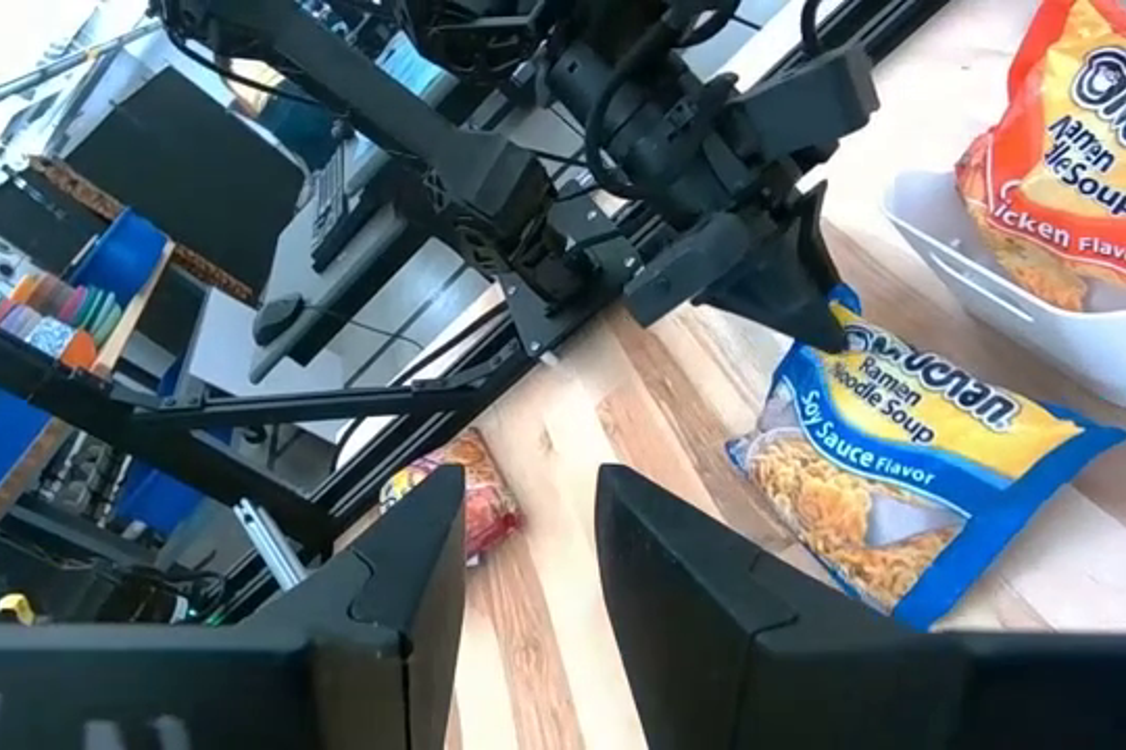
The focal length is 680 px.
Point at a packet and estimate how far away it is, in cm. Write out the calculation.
Location: (903, 459)
Edge pixels: (774, 377), (1016, 532)
Size in pixels = √((1016 − 774)² + (532 − 377)²) = 287 px
Actual size ≈ 12.6 cm
Depth = focal length × actual size / size in pixels = 680 × 12.6 / 287 = 29.9 cm
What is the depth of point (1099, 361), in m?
0.259
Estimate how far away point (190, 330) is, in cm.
271.6
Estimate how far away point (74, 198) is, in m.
3.065
